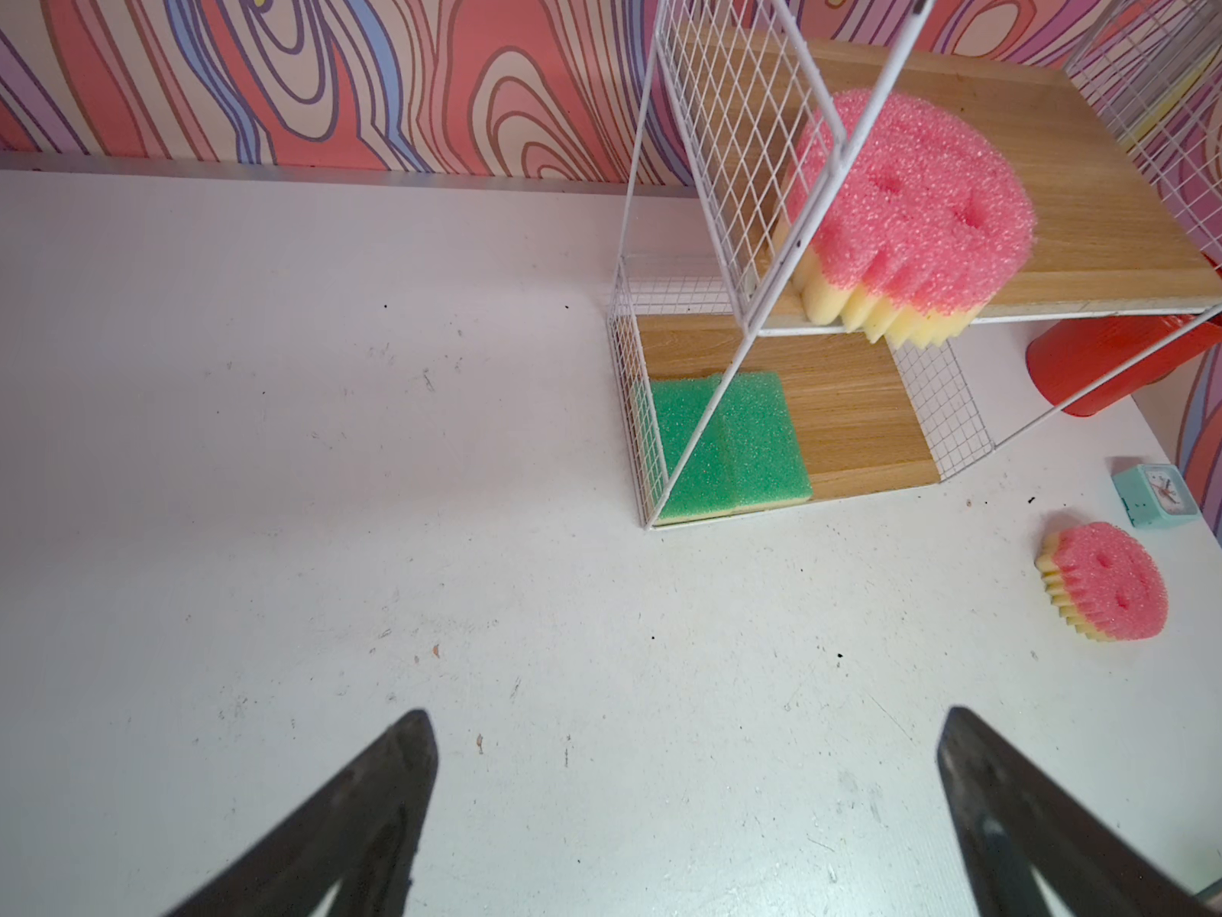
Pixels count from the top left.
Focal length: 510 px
| the small mint-green clock seen at (1152, 488) measured width | 2.5in |
| the round pink smiley sponge seen at (1101, 578) - width | 4.0in |
| the round pink smiley sponge seen at (1101, 578) depth estimate | 18.0in |
| further back: the small mint-green clock seen at (1152, 488) or the rectangular sponge seen at (745, 469) | The small mint-green clock |
